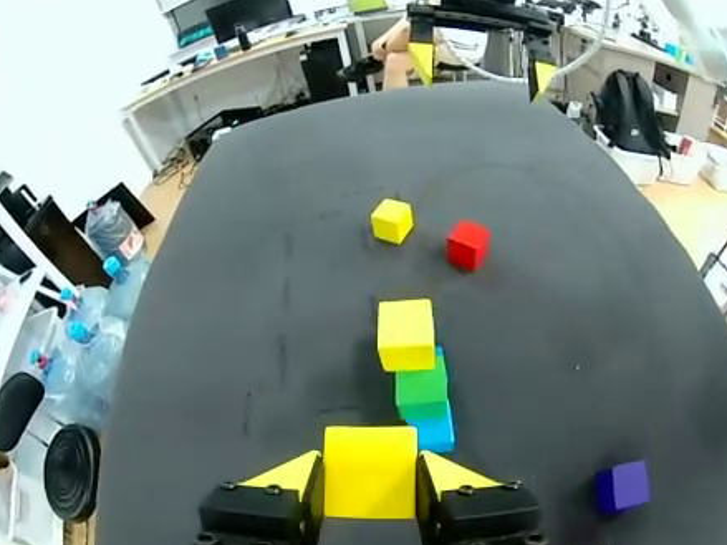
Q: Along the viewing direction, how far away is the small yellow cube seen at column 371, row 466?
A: 10.2 cm, roughly.
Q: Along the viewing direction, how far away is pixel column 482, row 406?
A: 23.3 cm, roughly.
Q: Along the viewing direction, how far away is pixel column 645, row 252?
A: 29.6 cm, roughly.
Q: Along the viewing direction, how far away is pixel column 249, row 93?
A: 280.9 cm, roughly.
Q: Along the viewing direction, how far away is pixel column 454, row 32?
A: 154.5 cm, roughly.
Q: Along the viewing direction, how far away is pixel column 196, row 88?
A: 269.7 cm, roughly.
